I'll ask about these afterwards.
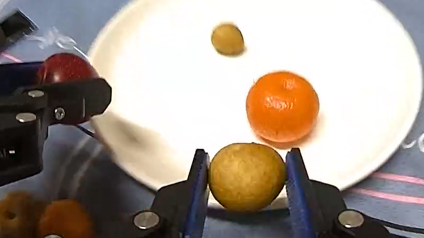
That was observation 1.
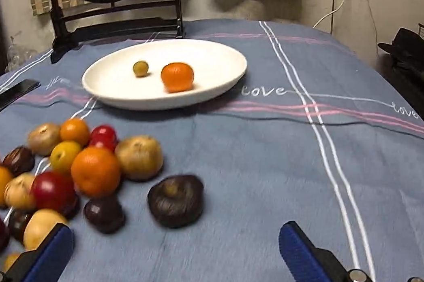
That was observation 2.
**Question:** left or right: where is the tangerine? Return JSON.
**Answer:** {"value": "left"}

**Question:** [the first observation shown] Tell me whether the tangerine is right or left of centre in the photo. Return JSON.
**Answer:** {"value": "right"}

